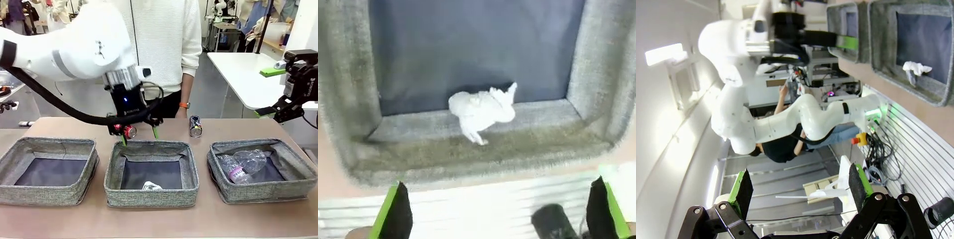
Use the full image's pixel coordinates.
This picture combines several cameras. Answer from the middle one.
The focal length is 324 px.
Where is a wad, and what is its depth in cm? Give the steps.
Pixel: (483, 111)
Edges: (458, 120), (514, 111)
Size in pixels = √((514 - 458)² + (120 - 111)²) = 57 px
Physical size ≈ 5.6 cm
Distance from the camera = focal length · physical size / size in pixels = 324 · 5.6 / 57 = 31.8 cm
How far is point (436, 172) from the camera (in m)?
0.29
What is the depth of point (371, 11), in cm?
26.2
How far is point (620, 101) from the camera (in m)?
0.31
